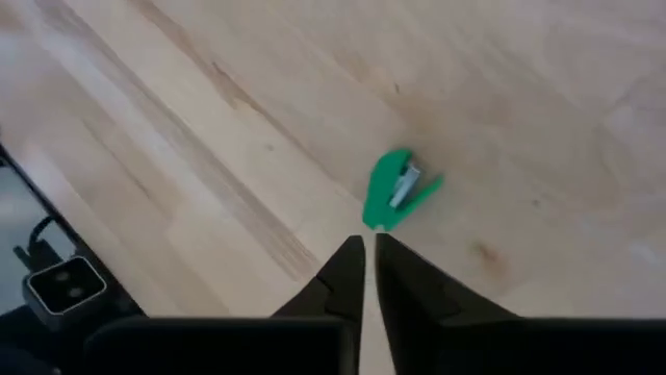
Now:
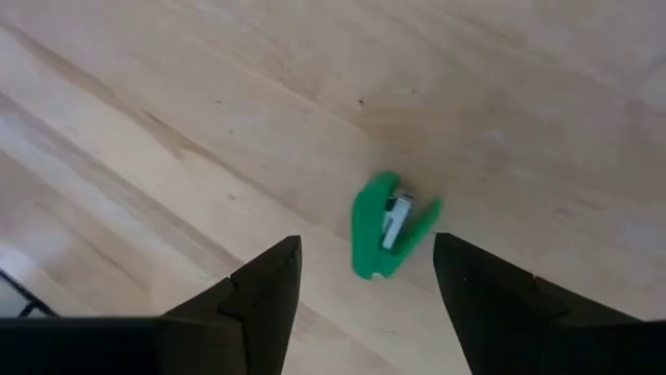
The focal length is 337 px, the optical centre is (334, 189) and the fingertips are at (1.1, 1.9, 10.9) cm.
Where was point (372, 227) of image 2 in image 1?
[384, 188]
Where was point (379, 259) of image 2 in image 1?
[385, 214]
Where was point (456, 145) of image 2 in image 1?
[463, 134]
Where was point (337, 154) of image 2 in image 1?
[368, 126]
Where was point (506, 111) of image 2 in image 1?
[506, 117]
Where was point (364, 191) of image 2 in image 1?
[383, 159]
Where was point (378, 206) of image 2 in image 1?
[393, 171]
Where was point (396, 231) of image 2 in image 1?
[404, 194]
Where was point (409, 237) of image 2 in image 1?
[412, 201]
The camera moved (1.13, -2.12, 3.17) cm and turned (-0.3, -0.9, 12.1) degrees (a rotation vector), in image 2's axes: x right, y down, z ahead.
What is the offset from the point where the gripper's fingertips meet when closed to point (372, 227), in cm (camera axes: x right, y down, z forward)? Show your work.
In image 1: (384, 188)
Lens distortion: small
Corrected for the turn = (384, 188) rotated by (0.3, 0.9, -12.1) degrees = (388, 175)
Disparity in y = 175 - 227 = -52 px
Pixels from centre = 175 - 189 = -14 px
Depth = (focal length · move down - pixels from centre · move ahead) / disparity = (337 · (-2.12) - (-14) · 3.17) / (-52) = (-714.44 - (-44.38)) / (-52) = -670.06 / (-52) = 12.9 cm
Right of the camera = (x - centre x) · depth / focal length = (372 - 334) · 12.9 / 337 = 1.5 cm
Down from the camera = (y - centre y) · depth / focal length = (227 - 189) · 12.9 / 337 = 1.5 cm
From the fingertips = (right, down, depth) - fingertips = (1.5, 1.5, 12.9) - (1.1, 1.9, 10.9) = (0.4, -0.4, 2.0) cm
Would the fingertips close on that exact spot? no
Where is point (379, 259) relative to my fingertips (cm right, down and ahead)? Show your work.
In image 1: (385, 214)
Lens distortion: small
Corrected for the turn = (385, 214) rotated by (0.3, 0.9, -12.1) degrees = (394, 200)
Disparity in y = 200 - 259 = -59 px
Pixels from centre = 200 - 189 = 11 px
Depth = (focal length · move down - pixels from centre · move ahead) / disparity = (337 · (-2.12) - 11 · 3.17) / (-59) = (-714.44 - 34.87) / (-59) = -749.31 / (-59) = 12.7 cm
Right of the camera = (x - centre x) · depth / focal length = (379 - 334) · 12.7 / 337 = 1.7 cm
Down from the camera = (y - centre y) · depth / focal length = (259 - 189) · 12.7 / 337 = 2.6 cm
From the fingertips = (right, down, depth) - fingertips = (1.7, 2.6, 12.7) - (1.1, 1.9, 10.9) = (0.6, 0.7, 1.8) cm
Would the fingertips close on that exact spot? maybe
